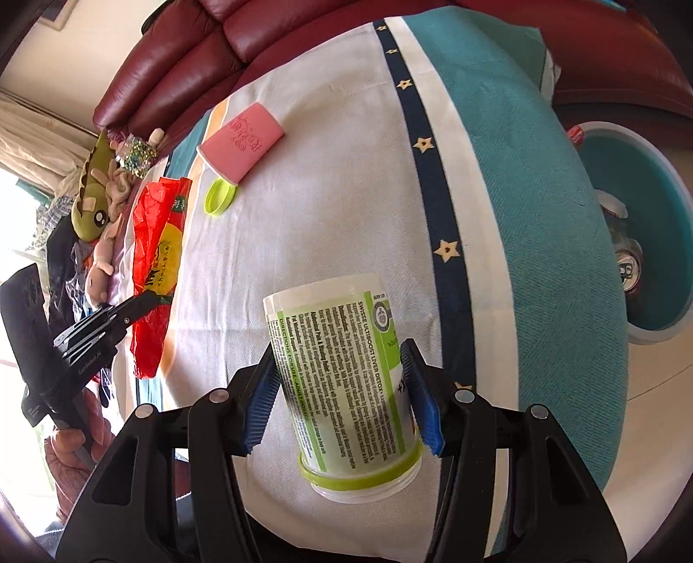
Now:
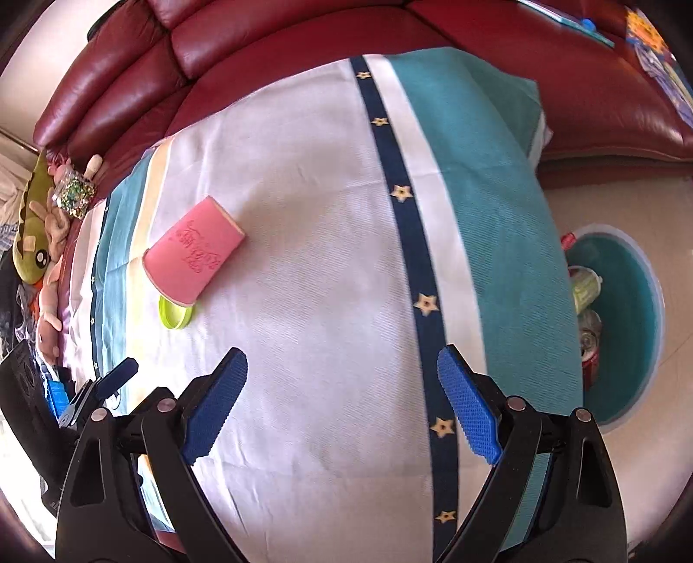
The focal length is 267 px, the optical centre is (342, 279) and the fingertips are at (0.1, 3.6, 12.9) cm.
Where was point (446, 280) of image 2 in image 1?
[440, 128]
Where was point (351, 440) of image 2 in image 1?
[355, 278]
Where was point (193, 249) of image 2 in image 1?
[240, 131]
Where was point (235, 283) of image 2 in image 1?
[272, 166]
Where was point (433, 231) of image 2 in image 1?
[430, 102]
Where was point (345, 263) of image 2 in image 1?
[359, 131]
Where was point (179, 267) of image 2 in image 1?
[227, 146]
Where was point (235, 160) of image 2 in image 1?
[282, 94]
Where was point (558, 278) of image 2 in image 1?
[547, 125]
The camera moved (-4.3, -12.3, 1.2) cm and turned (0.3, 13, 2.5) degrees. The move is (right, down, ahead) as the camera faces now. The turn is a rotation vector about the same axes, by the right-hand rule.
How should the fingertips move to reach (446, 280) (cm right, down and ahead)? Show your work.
Match in image 1: (440, 128)
Lens distortion: too large to triangulate
Estimated depth ≈ 17.9 cm
Right of the camera ≈ 7.3 cm
Down from the camera ≈ 0.1 cm
Offset = (right, down, depth) - fingertips = (7.3, 0.1, 17.9) - (0.1, 3.6, 12.9) = (7.2, -3.5, 5.0) cm
Between the fingers? no
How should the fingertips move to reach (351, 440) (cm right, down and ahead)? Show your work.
Match in image 1: (355, 278)
Lens distortion: too large to triangulate
Estimated depth ≈ 17.4 cm
Right of the camera ≈ 0.6 cm
Down from the camera ≈ 12.0 cm
Offset = (right, down, depth) - fingertips = (0.6, 12.0, 17.4) - (0.1, 3.6, 12.9) = (0.5, 8.4, 4.5) cm
Between the fingers? no
